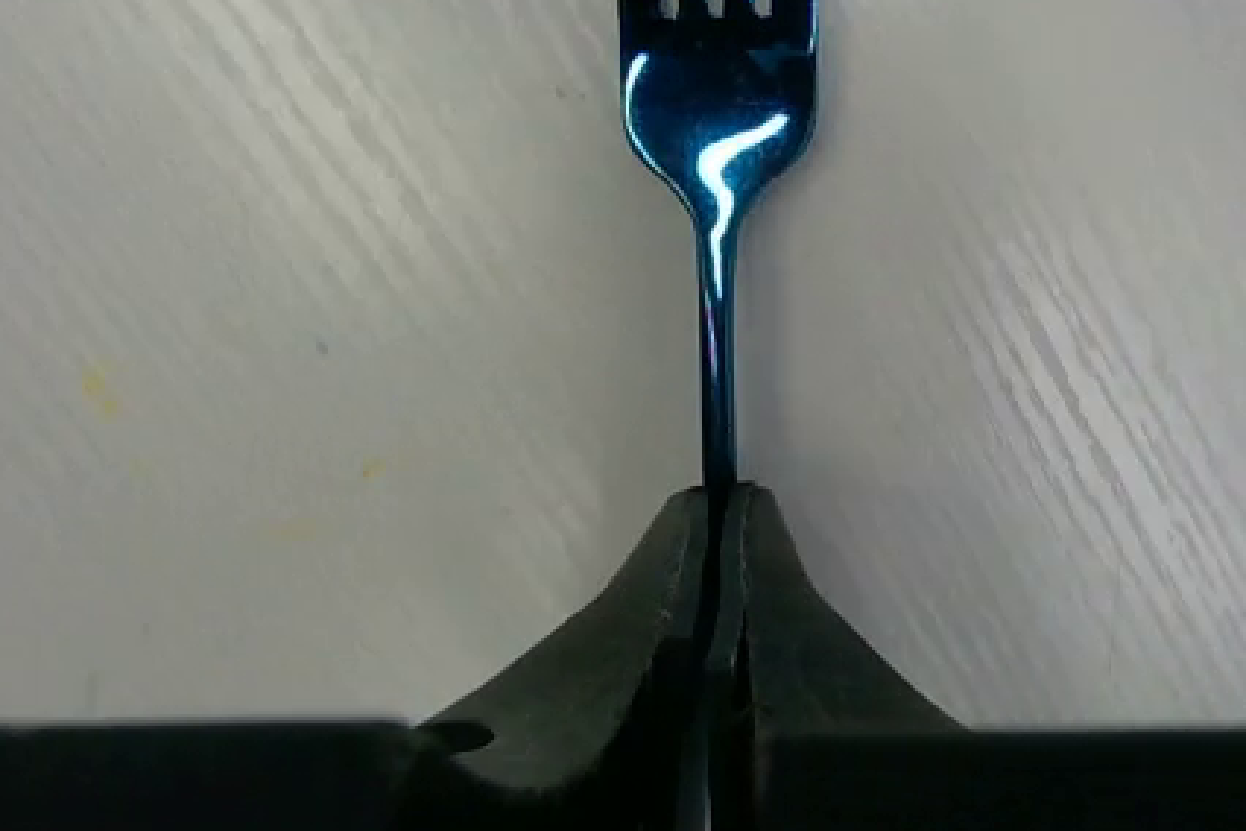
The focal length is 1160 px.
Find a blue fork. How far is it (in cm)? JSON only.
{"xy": [718, 83], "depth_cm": 13.8}
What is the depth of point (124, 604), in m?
0.17
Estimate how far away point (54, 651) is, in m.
0.17
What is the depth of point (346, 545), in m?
0.16
